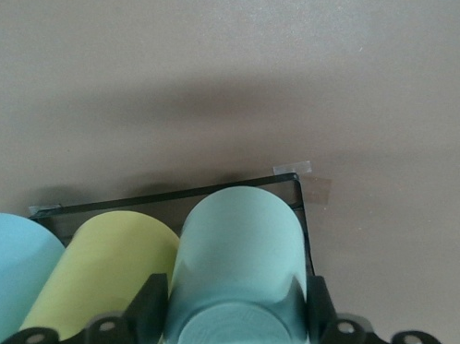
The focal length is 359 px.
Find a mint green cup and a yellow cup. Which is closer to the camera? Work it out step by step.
Mint green cup: pixel (238, 254), depth: about 14.8 cm
Yellow cup: pixel (104, 263), depth: about 17.7 cm
Compare the depths: 14.8 < 17.7
Closer: mint green cup
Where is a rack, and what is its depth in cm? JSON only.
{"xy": [196, 192], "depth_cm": 29.2}
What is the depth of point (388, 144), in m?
0.28
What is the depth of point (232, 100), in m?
0.27
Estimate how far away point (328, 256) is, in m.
0.31
